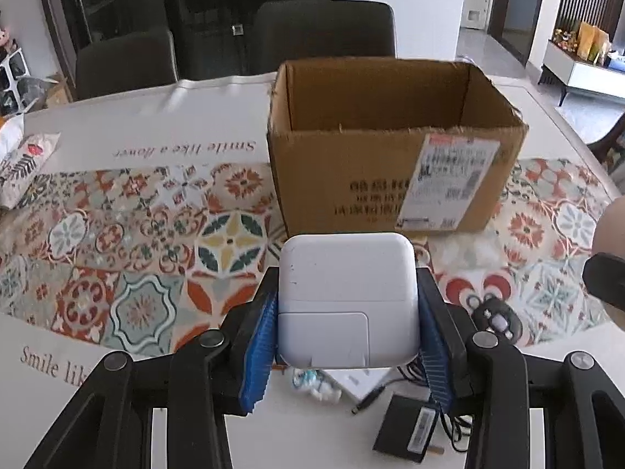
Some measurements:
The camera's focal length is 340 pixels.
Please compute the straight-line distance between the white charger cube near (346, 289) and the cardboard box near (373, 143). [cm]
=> 18.2 cm
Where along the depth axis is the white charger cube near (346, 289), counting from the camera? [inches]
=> 3.8 in
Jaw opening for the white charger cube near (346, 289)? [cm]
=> 4.1 cm
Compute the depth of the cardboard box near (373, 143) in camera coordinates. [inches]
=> 10.5 in
